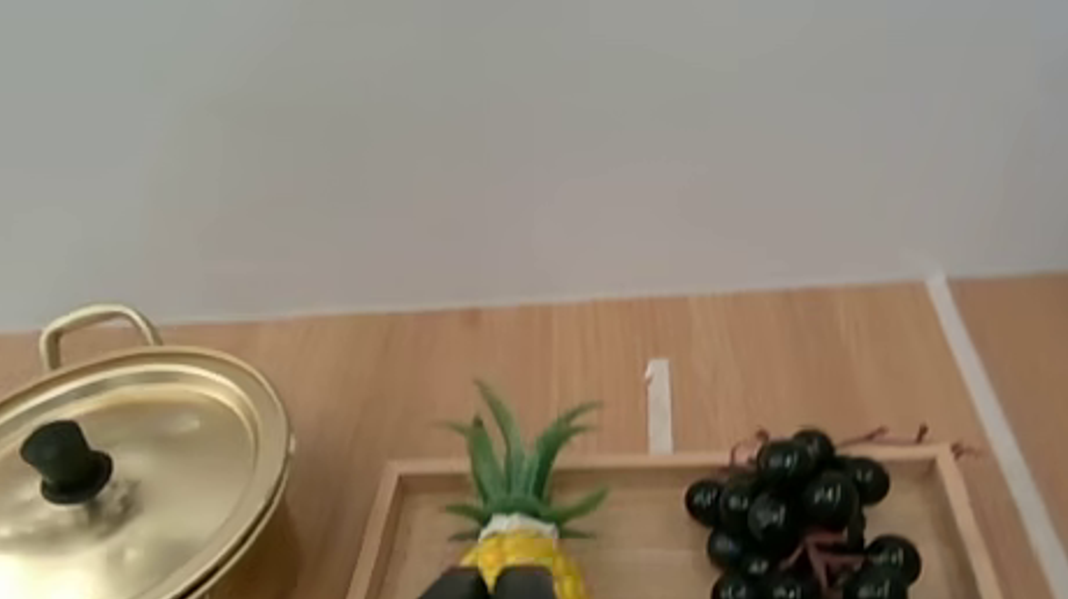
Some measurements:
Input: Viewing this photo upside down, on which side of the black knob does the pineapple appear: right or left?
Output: left
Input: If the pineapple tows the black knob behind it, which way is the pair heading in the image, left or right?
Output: right
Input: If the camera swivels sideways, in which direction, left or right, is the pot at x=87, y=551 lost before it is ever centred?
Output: right
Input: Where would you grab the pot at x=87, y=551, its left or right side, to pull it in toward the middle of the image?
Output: right
